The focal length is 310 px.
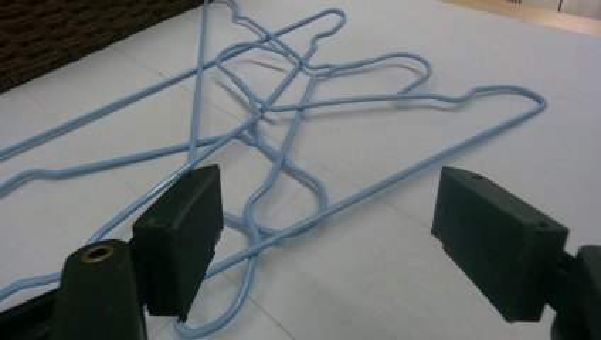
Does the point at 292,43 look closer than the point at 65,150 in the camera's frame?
No

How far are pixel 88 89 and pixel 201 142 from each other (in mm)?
141

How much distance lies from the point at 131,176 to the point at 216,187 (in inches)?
5.90

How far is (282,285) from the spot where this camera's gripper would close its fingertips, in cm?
7.2

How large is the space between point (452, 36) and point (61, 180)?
0.368 metres

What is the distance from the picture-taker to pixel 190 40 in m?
0.331

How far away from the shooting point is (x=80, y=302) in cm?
5.1

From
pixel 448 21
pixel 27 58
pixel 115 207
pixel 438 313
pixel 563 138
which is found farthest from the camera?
pixel 448 21

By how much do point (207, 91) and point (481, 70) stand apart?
0.802 ft

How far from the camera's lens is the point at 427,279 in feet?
0.513

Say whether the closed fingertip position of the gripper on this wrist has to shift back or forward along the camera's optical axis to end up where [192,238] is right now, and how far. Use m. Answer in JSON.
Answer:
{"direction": "back", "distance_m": 0.039}

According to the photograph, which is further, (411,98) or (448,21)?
(448,21)

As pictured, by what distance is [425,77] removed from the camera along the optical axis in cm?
26.7

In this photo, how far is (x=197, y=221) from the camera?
0.254 feet

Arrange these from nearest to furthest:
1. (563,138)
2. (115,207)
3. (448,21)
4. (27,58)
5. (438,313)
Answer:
(438,313), (115,207), (563,138), (27,58), (448,21)

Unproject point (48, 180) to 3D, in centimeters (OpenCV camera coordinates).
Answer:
(-17.3, 0.8, 21.0)

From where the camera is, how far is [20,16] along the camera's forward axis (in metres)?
0.266

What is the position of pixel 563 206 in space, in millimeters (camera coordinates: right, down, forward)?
(155, 22, 180)

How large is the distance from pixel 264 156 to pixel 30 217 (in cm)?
15.1

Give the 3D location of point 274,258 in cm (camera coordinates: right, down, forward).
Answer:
(-1.4, 4.8, 16.7)

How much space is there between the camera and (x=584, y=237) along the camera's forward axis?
16.7cm

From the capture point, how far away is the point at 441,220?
0.300ft

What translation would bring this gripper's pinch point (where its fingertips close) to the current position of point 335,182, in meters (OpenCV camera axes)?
(0.014, 0.002, 0.088)

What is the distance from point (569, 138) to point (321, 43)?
0.735 feet

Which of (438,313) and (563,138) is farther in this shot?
(563,138)

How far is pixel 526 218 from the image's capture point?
66 millimetres

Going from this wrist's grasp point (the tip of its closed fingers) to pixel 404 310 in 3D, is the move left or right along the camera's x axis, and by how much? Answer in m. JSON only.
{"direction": "right", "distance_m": 0.041}
